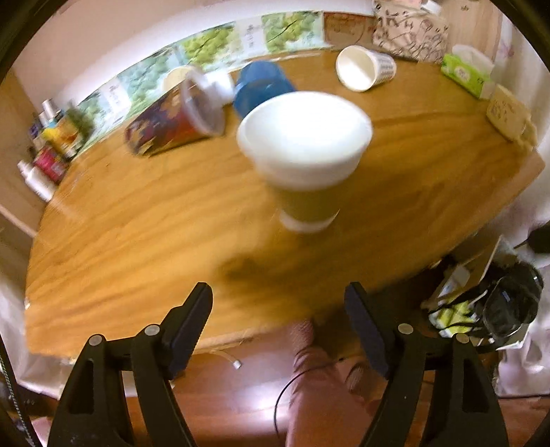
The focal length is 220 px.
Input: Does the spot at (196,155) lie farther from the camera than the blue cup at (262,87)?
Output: yes
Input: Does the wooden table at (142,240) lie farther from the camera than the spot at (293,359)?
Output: no
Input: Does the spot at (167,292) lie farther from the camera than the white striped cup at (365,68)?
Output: no
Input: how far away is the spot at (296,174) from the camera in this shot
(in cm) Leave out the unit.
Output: 9.8
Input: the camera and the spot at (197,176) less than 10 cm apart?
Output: no
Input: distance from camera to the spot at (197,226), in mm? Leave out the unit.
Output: 187
